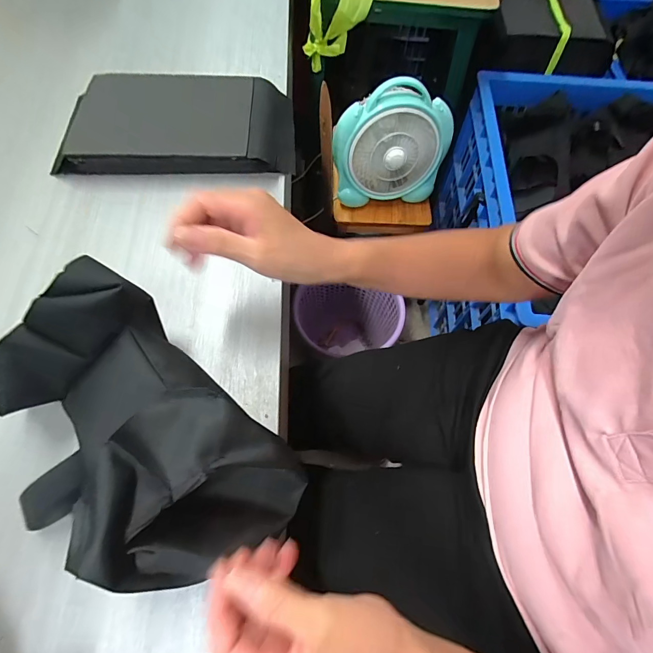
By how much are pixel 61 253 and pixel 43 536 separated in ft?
0.97

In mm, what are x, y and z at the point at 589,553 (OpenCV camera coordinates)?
(179, 154, 255)

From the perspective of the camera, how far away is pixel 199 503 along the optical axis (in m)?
0.31

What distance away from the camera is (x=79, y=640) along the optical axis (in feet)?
0.94

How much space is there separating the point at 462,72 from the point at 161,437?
0.90 metres

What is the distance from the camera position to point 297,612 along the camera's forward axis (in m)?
0.22

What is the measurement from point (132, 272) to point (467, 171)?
2.610ft

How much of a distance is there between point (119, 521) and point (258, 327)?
21.2 cm

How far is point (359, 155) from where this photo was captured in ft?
2.63

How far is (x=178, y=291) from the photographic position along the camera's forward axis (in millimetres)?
418

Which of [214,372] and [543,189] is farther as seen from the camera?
[543,189]

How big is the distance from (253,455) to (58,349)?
0.571 ft

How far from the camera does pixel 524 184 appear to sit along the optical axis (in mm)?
787

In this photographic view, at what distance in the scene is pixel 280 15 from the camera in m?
0.65

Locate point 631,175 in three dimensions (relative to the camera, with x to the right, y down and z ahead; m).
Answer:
(0.199, -0.099, 0.245)

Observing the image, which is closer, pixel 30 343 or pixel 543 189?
pixel 30 343

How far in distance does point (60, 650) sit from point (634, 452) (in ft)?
1.39

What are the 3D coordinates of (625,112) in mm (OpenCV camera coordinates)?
(636, -456, 797)

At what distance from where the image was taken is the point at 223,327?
403mm

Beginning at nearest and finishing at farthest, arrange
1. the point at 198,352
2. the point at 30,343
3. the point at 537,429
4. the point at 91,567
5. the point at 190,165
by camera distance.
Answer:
the point at 91,567
the point at 30,343
the point at 537,429
the point at 198,352
the point at 190,165

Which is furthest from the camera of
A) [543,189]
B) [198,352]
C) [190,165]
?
[543,189]

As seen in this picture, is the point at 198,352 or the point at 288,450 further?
the point at 198,352

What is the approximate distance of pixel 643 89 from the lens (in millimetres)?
778
